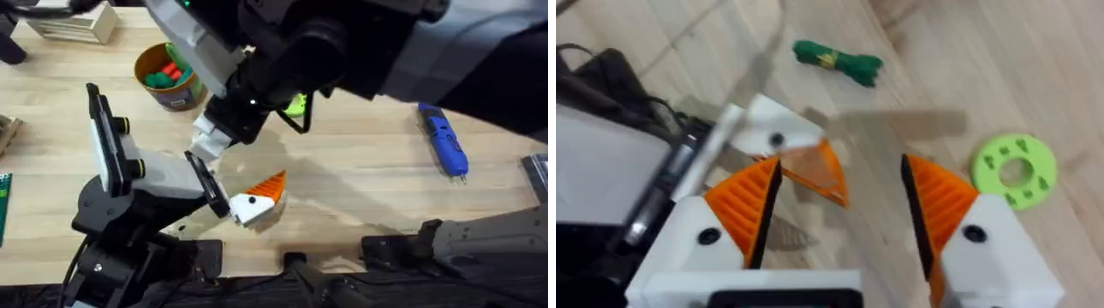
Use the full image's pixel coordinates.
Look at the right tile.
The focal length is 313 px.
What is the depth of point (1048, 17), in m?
0.348
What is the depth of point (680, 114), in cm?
39.1
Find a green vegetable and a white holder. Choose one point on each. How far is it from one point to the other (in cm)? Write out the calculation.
Green vegetable: pixel (838, 60), depth ≈ 34.8 cm
White holder: pixel (774, 128), depth ≈ 21.0 cm
Difference in the image plane ≈ 9.6 cm
Depth difference = 34.8 - 21.0 = 13.8 cm
Straight-line distance = √(difference in the image plane² + depth difference²) = √(9.6² + 13.8²) = 16.8 cm
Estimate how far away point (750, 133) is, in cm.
21.0
